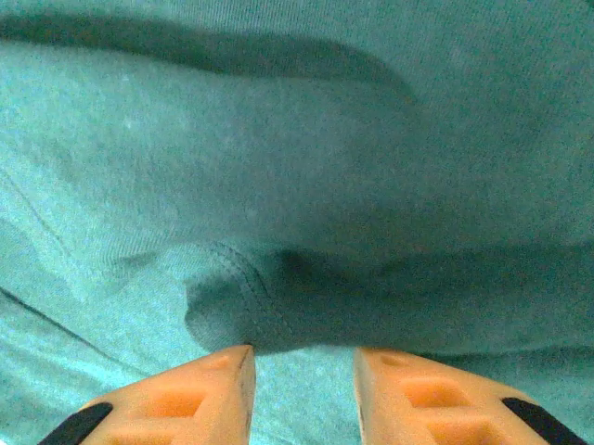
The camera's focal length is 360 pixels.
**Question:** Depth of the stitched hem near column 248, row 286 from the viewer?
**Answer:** 4.2 inches.

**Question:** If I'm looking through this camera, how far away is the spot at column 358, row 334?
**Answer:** 4.1 inches.

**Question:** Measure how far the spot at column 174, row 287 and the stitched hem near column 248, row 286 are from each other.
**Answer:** 1.3 inches.

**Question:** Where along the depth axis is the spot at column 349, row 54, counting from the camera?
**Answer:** 3.3 inches.

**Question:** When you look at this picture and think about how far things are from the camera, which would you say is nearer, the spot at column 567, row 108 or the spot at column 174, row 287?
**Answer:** The spot at column 567, row 108.

